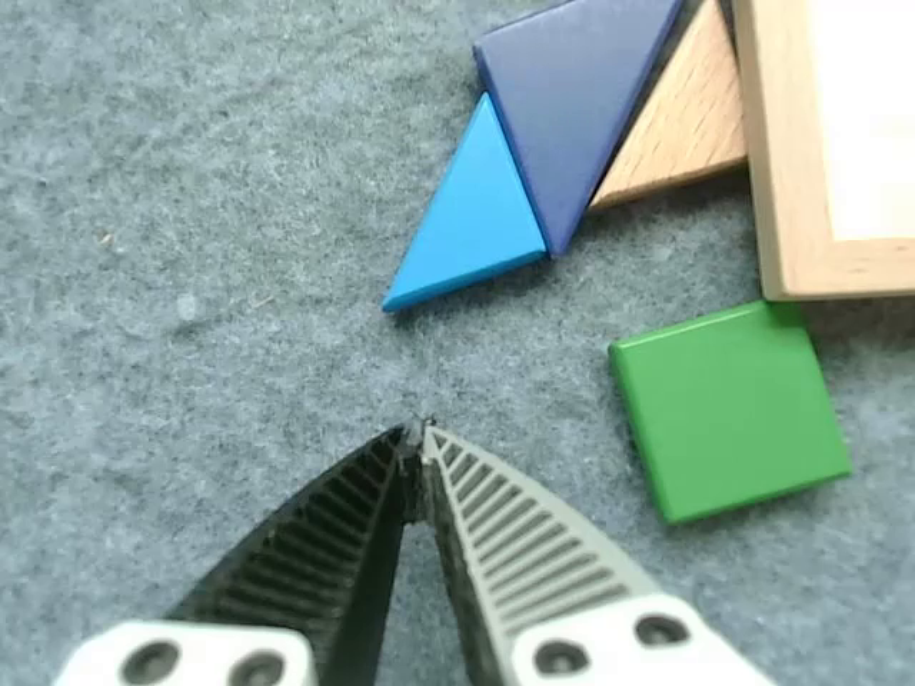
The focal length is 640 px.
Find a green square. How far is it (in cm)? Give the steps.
Pixel: (729, 408)
Edge pixels: (634, 437), (823, 382)
Size in pixels = sqrt((823 - 634)^2 + (437 - 382)^2) = 197 px
Physical size ≈ 3.5 cm
Depth = focal length * physical size / size in pixels = 640 * 3.5 / 197 = 11.4 cm
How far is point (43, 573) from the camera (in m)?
0.141
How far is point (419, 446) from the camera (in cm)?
12.7
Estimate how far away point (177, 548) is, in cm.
13.8
